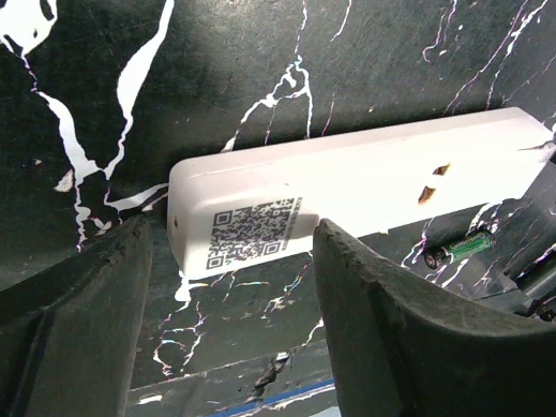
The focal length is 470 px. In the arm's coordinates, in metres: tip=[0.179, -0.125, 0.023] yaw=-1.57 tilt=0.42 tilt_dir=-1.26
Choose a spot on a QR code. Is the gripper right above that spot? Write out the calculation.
QR code: at (253, 229)
Going straight down, the gripper lands at: (229, 222)
Error right in the image ≈ 0.003 m
Error up in the image ≈ 0.008 m
Image right, in the arm's axes = (cos(yaw), sin(yaw)) = (cos(-1.57), sin(-1.57)) = (0.001, -1.000)
Image up, in the arm's axes = (-sin(yaw), cos(yaw)) = (1.000, 0.001)
Move = error right · image right + error up · image up = 0.003 · (0.001, -1.000) + 0.008 · (1.000, 0.001) = (0.008, -0.003) m
Target = tip + move = (0.179, -0.125) + (0.008, -0.003) = (0.187, -0.128) m
Distance to move = √(0.008² + (-0.003)²) = 0.009 m
Lined up (within 0.02 m)? 0.009 < 0.02, so yes
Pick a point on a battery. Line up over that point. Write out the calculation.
Battery: at (474, 243)
Going straight down, the gripper lands at: (229, 222)
Error right in the image ≈ 0.149 m
Error up in the image ≈ -0.090 m
Image right, in the arm's axes = (cos(yaw), sin(yaw)) = (cos(-1.57), sin(-1.57)) = (0.001, -1.000)
Image up, in the arm's axes = (-sin(yaw), cos(yaw)) = (1.000, 0.001)
Move = error right · image right + error up · image up = 0.149 · (0.001, -1.000) + (-0.090) · (1.000, 0.001) = (-0.090, -0.149) m
Target = tip + move = (0.179, -0.125) + (-0.090, -0.149) = (0.089, -0.274) m
Distance to move = √((-0.090)² + (-0.149)²) = 0.174 m
Lined up to begin with (within 0.02 m)? 0.174 ≥ 0.02, so no
